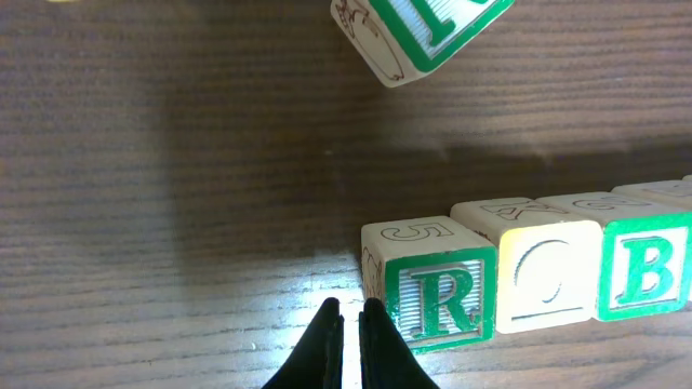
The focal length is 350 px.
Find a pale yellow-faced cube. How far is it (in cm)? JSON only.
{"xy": [546, 239], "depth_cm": 9.0}
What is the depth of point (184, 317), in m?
0.110
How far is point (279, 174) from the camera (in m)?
0.106
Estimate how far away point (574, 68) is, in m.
0.115
